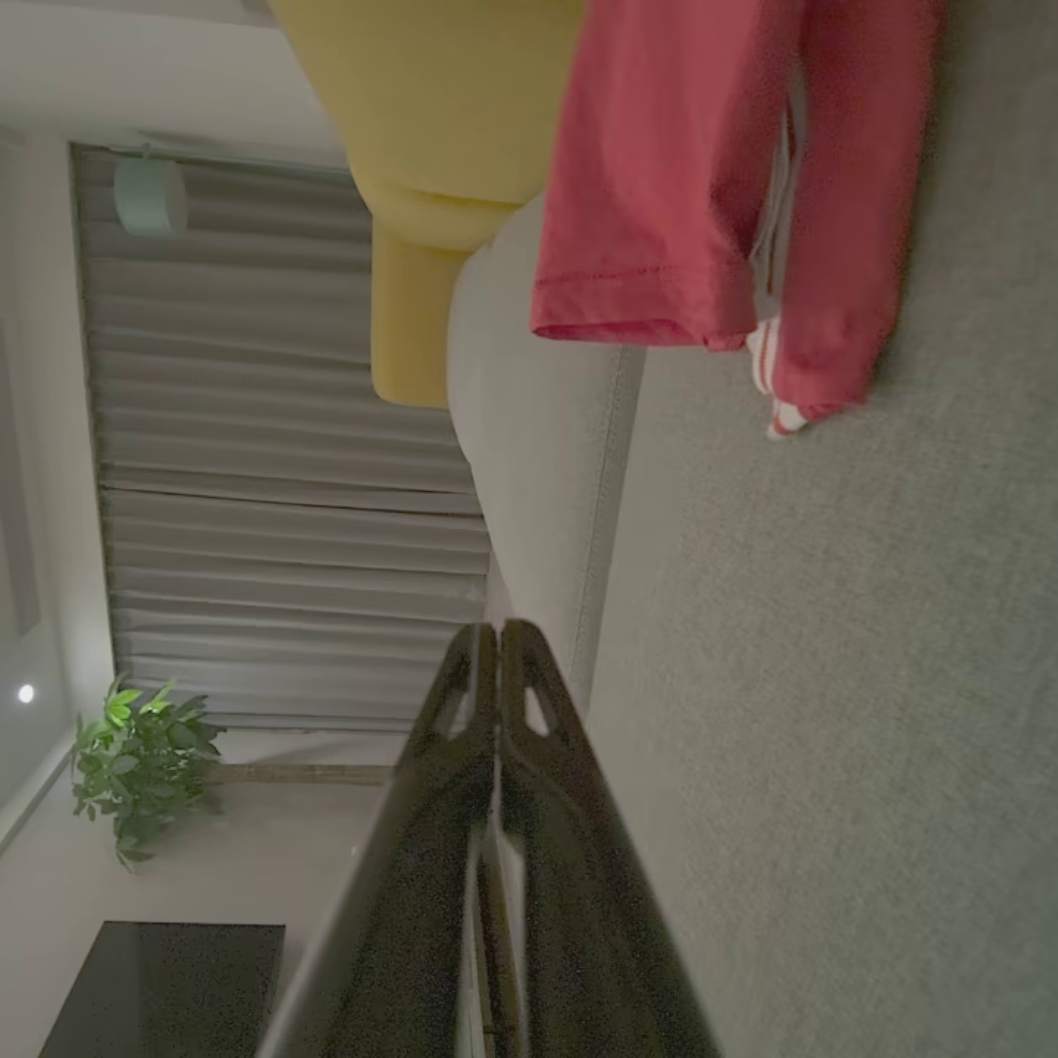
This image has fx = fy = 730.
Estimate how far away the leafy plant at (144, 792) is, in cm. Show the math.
Physical size ≈ 71.3 cm
Endpoints: (142, 862), (148, 702)
Apparent size = √((148 − 142)² + (862 − 702)²) = 160 px
Distance = focal length × physical size / apparent size = 730 × 71.3 / 160 = 325.3 cm
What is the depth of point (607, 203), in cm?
24.5
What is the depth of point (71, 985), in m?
2.598
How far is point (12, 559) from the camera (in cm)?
342.5
